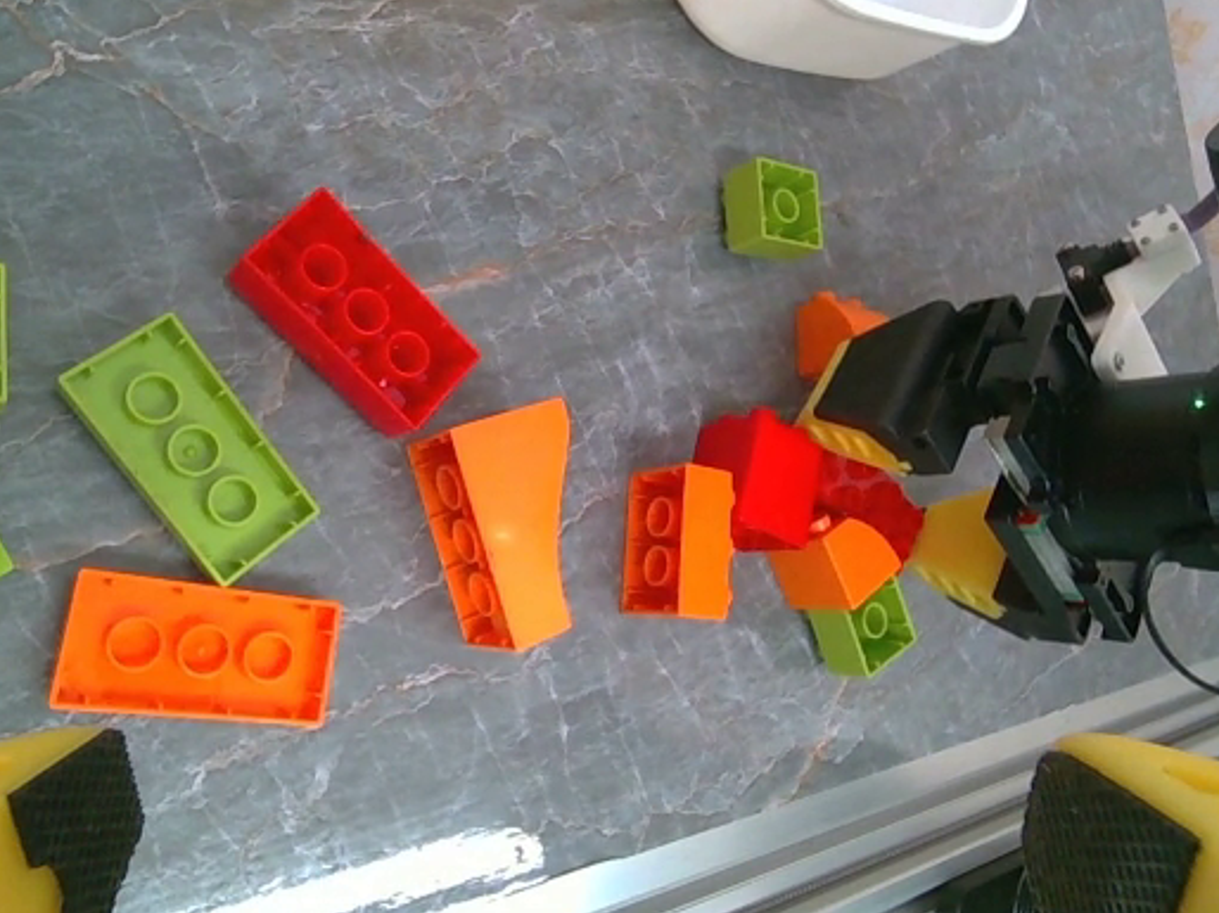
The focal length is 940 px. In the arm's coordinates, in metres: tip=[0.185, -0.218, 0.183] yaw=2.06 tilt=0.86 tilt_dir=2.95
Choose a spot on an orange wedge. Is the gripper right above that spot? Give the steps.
Orange wedge: at (499, 518)
Where the gripper would land: (195, 676)
Gap right in the picture ≈ 0.072 m
Gap up in the picture ≈ 0.040 m
Picture right, in the arm's axes = (cos(yaw), sin(yaw)) = (cos(2.06), sin(2.06)) = (-0.470, 0.883)
Picture up, in the arm's axes = (-sin(yaw), cos(yaw)) = (-0.883, -0.470)
Move = gap right · picture right + gap up · picture up = 0.072 · (-0.470, 0.883) + 0.040 · (-0.883, -0.470) = (-0.069, 0.045) m
Target = tip + move = (0.185, -0.218) + (-0.069, 0.045) = (0.116, -0.173) m
Length of the move = √((-0.069)² + 0.045²) = 0.082 m
Lined up (within 0.02 m)? 0.082 ≥ 0.02, so no
